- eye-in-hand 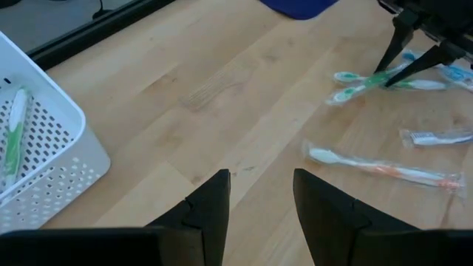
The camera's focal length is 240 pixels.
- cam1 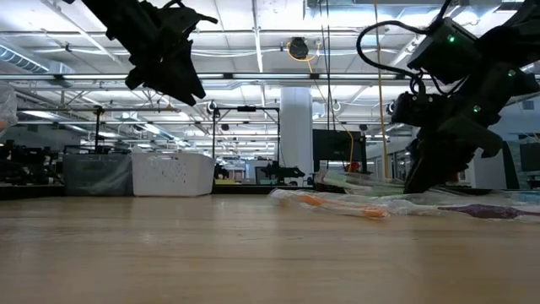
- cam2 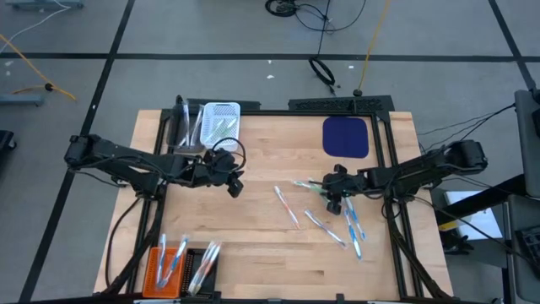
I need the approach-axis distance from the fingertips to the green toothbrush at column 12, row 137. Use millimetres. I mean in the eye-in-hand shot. 139 millimetres
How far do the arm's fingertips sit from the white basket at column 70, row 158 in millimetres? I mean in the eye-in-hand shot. 163 millimetres
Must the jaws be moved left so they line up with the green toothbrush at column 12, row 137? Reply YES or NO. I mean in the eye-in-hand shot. YES
